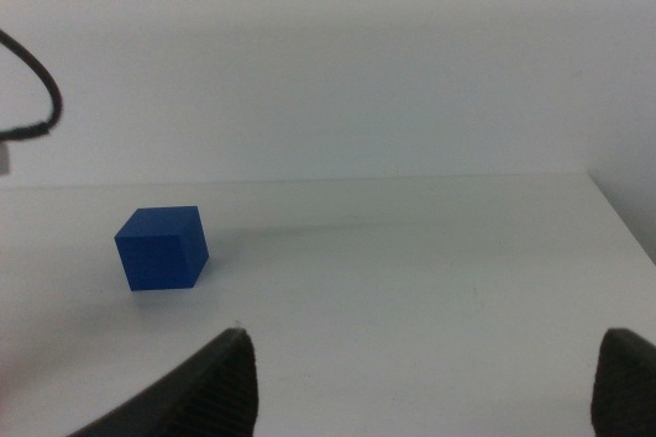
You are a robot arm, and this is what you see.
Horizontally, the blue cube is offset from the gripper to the left.
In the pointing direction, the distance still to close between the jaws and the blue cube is 29.9 centimeters.
